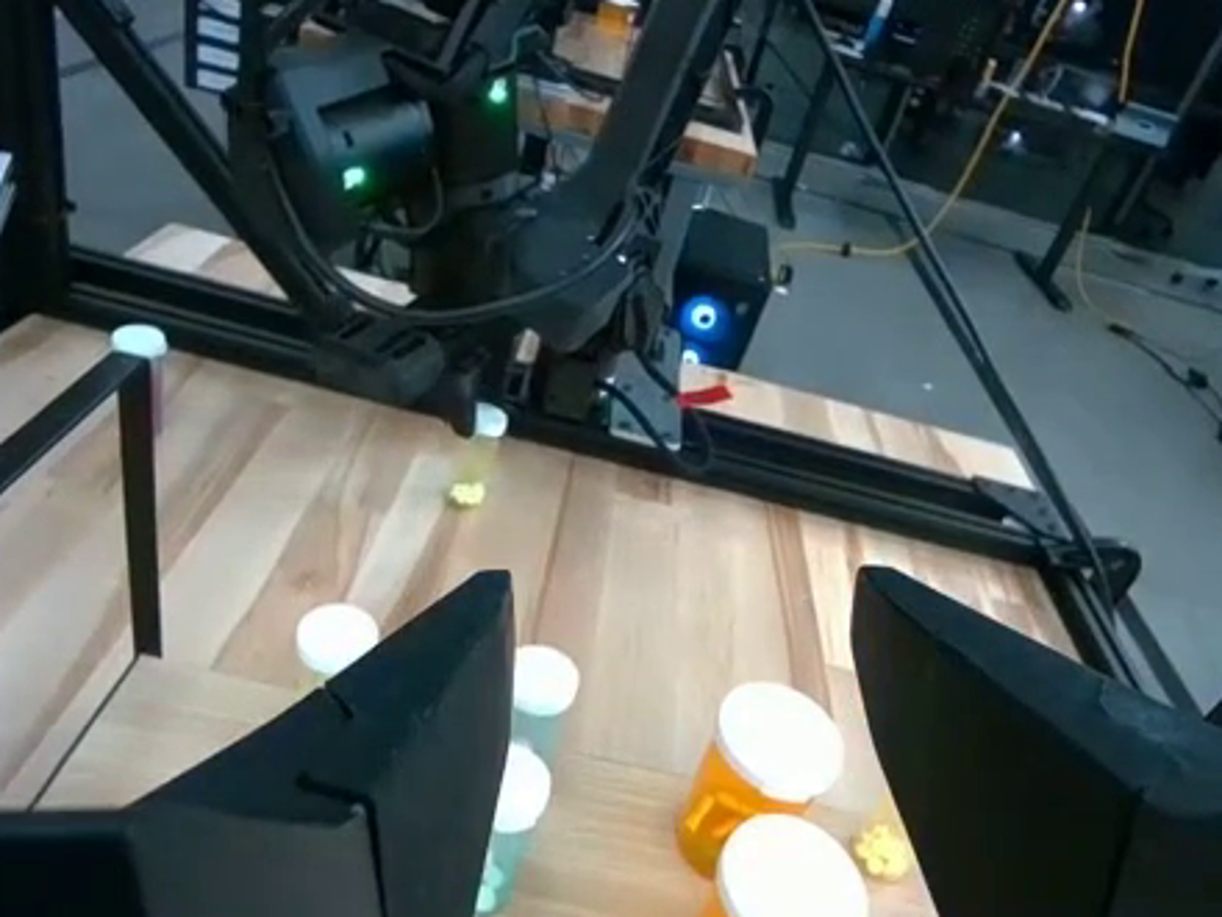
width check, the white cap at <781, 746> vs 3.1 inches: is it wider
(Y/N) N.
